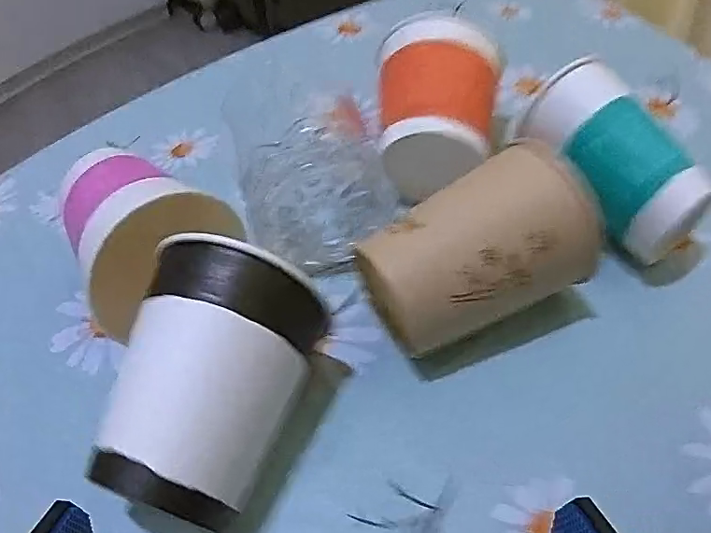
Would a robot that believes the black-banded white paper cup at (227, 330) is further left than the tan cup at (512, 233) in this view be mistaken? no
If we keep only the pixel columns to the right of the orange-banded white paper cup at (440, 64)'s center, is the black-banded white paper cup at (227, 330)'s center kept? no
